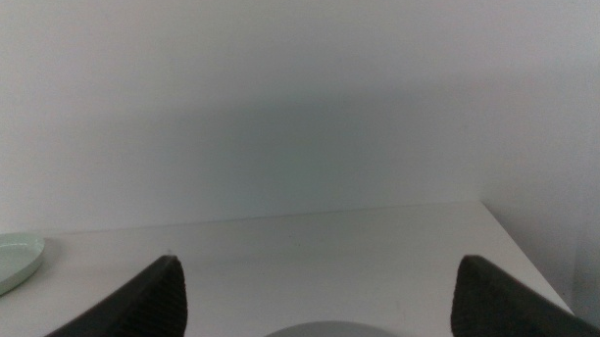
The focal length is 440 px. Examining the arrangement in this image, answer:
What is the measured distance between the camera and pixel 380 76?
594 mm

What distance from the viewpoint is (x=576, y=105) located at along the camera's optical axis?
596mm

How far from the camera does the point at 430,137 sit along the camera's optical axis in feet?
2.031

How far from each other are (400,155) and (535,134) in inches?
7.10

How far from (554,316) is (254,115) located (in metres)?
0.554

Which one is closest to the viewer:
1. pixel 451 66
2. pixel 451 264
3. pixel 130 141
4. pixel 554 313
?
pixel 554 313

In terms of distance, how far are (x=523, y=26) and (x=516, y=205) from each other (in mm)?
246

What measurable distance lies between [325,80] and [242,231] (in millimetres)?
242

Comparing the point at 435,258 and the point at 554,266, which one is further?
the point at 554,266

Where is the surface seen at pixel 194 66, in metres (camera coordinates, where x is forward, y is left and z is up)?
(0.599, 0.143, 0.139)

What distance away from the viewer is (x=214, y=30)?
1.912 ft

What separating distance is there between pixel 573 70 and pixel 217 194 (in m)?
0.509

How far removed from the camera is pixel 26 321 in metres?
0.472

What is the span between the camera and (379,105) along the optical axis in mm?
607

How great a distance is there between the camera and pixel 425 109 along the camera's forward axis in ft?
1.988

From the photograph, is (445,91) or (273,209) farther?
(273,209)

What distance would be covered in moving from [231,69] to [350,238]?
27.7 cm

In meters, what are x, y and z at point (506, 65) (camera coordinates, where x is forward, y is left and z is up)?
(0.583, -0.266, 0.133)

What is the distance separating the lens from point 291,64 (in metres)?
0.593

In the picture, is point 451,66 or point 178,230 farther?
point 178,230

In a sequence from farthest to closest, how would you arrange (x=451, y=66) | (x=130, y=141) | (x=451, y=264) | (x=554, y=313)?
1. (x=130, y=141)
2. (x=451, y=66)
3. (x=451, y=264)
4. (x=554, y=313)

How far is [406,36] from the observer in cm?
57.6

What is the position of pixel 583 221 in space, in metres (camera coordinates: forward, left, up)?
(0.639, -0.402, -0.076)
